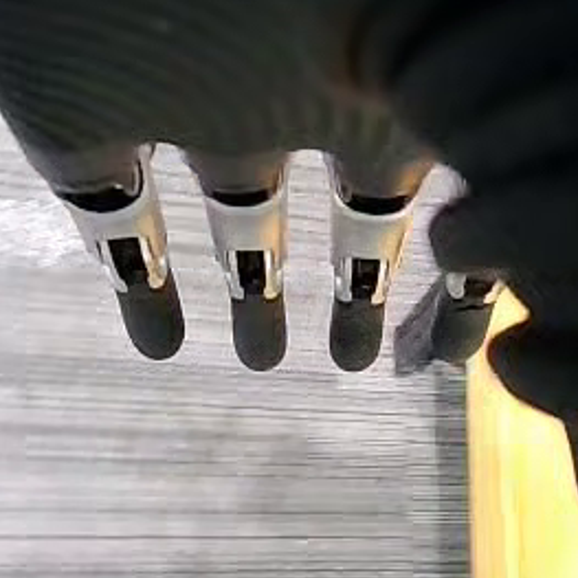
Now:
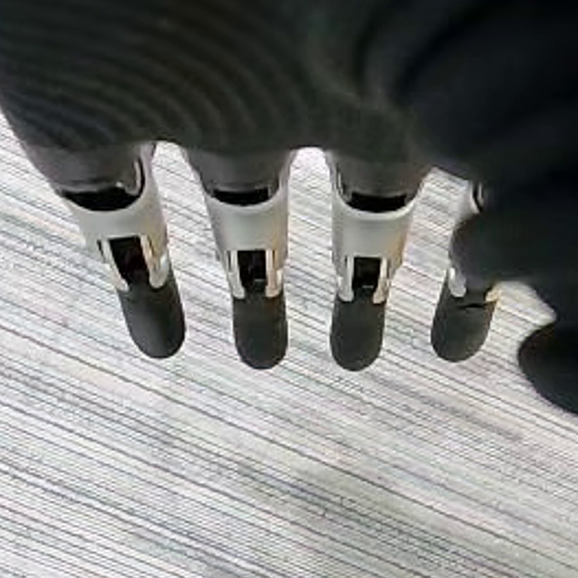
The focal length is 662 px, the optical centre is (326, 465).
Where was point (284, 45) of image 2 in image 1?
on the gripper
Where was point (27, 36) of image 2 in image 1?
on the gripper
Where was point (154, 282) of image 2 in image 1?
on the gripper
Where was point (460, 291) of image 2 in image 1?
on the gripper
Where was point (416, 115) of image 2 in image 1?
on the gripper
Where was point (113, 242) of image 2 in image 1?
on the gripper
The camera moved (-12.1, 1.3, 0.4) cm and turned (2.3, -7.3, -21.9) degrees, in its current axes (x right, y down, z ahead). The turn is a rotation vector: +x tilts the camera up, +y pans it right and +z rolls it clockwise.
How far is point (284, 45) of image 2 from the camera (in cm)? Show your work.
In image 1: it moves with the camera, so can't triangulate
Depth ≈ 7.2 cm
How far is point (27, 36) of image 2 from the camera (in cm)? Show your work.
In image 1: it moves with the camera, so can't triangulate
Depth ≈ 7.5 cm
